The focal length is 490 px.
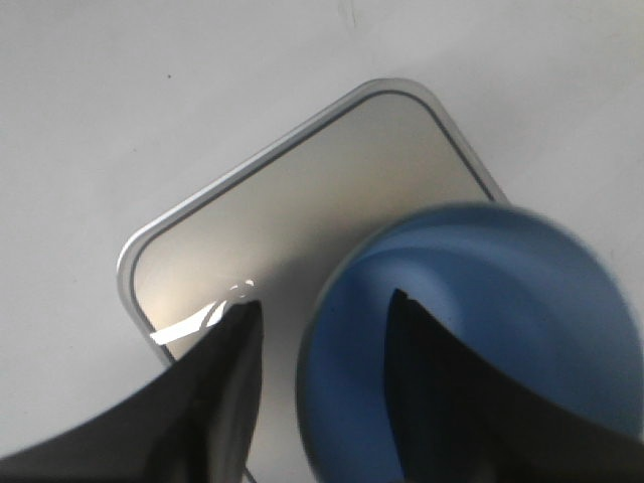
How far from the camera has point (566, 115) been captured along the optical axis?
0.23 meters

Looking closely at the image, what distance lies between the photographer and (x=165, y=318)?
0.586 feet

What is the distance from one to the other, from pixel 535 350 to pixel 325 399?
0.254ft

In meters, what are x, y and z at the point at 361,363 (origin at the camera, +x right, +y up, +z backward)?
(0.015, -0.054, -0.185)

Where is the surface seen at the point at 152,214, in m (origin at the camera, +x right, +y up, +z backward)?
(-0.074, 0.002, -0.215)

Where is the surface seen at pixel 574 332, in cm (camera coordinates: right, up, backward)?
(9.1, -4.1, -18.1)

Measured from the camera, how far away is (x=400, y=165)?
0.19 meters

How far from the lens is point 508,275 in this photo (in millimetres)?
184

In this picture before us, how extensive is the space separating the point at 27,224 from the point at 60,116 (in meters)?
0.05

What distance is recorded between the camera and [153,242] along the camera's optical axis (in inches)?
7.11

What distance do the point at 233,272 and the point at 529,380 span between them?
113mm

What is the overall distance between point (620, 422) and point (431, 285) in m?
0.08

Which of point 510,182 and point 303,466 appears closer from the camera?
point 303,466

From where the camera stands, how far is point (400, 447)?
0.11m

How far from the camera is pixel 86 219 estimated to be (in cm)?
21.1

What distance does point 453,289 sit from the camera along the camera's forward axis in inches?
7.40

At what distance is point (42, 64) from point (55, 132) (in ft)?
0.10

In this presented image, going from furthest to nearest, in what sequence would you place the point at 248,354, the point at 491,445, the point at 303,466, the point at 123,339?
the point at 123,339
the point at 303,466
the point at 248,354
the point at 491,445

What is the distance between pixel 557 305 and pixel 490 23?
5.26 inches

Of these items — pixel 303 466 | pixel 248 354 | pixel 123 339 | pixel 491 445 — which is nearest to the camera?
pixel 491 445

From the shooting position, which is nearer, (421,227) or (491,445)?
(491,445)

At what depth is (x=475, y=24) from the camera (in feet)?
0.76
